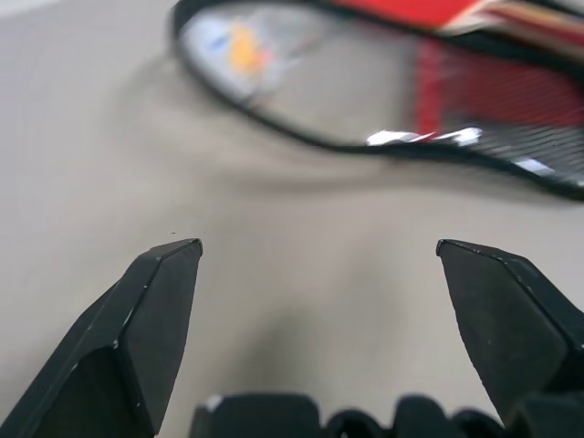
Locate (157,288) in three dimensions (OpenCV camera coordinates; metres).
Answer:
(-0.027, 0.013, 0.071)

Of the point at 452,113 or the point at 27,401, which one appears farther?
the point at 452,113

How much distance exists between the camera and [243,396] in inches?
2.10

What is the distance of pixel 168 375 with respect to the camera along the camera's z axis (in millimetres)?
75

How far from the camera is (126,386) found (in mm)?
61

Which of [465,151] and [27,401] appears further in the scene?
[465,151]

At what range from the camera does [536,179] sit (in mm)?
183

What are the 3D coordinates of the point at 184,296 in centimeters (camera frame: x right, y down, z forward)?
(-2.6, 1.8, 8.8)

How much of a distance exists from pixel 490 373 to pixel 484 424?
2.4 cm

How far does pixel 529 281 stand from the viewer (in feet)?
0.229

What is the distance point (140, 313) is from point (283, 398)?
0.030 m

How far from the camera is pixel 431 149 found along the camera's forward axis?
0.177m

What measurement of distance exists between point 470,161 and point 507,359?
0.423ft

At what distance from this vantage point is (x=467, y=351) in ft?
0.286

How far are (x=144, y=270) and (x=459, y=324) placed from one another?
0.077 metres

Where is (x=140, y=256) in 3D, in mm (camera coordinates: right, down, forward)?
(-33, 8, 79)

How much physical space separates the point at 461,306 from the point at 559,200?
0.463 feet

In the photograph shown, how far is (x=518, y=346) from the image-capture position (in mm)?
69

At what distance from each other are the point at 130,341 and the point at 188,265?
0.034 m

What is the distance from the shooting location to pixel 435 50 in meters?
0.242
